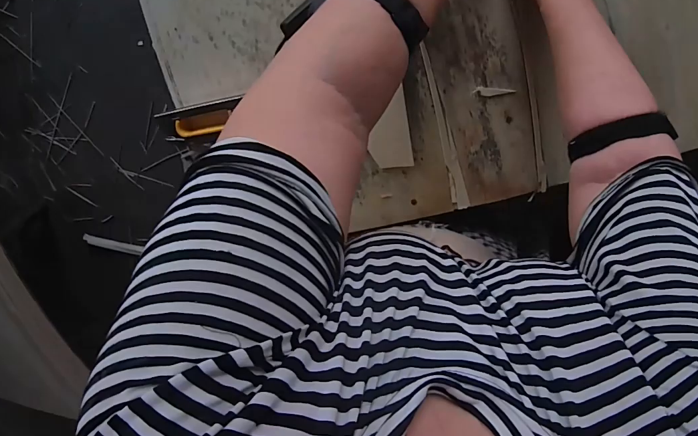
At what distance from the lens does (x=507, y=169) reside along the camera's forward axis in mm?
518

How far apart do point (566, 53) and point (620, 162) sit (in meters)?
0.114

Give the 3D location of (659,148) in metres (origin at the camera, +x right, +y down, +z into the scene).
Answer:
(0.226, -0.046, 0.236)

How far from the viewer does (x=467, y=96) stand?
482 millimetres

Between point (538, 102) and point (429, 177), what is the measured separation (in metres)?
0.179

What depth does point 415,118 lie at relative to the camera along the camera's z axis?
1.656ft

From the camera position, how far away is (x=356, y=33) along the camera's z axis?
0.262 m

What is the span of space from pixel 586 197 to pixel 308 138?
0.217 meters

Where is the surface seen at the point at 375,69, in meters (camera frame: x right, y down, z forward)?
(0.017, -0.102, 0.272)

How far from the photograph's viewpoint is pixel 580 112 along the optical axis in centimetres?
28.2

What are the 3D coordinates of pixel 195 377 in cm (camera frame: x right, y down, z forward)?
(-6.1, 6.4, 14.7)

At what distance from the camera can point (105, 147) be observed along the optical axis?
4.559 feet

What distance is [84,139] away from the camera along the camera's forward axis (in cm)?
138.0

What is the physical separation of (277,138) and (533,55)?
1.236 feet

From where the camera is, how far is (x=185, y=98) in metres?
0.536

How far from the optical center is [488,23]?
0.432 m
